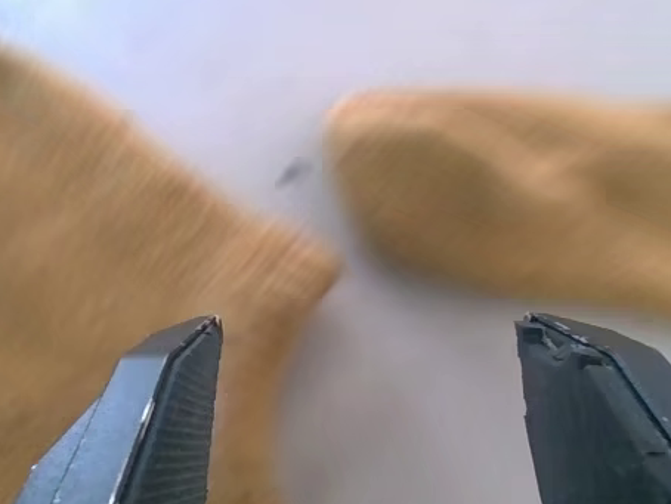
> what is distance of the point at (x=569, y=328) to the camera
8.7 cm
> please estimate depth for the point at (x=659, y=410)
6.6 cm
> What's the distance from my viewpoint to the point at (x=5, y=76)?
17.8 cm
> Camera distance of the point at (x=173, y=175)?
16.0 cm
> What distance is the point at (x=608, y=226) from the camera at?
16.4 cm
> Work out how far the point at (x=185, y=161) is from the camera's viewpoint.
17.6 cm
